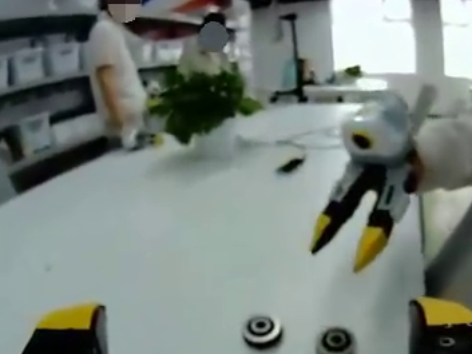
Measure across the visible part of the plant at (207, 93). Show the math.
True span: about 29.4 cm
Edge pixels: (159, 116), (242, 77)
Span in the image = sqrt((242 - 159)^2 + (116 - 77)^2) = 92 px
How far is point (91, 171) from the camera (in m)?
0.95
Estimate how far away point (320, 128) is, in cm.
120.7
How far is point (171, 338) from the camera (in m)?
0.28
